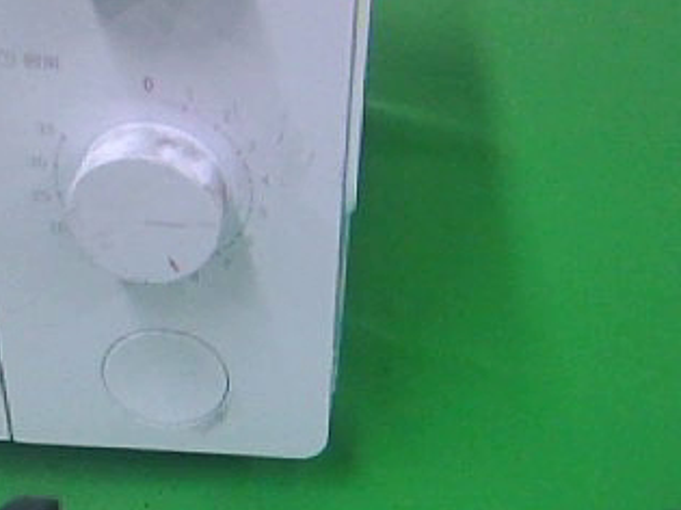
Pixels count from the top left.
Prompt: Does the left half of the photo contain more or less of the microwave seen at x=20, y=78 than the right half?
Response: More.

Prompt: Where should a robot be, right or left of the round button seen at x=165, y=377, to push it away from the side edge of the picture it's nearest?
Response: Left.

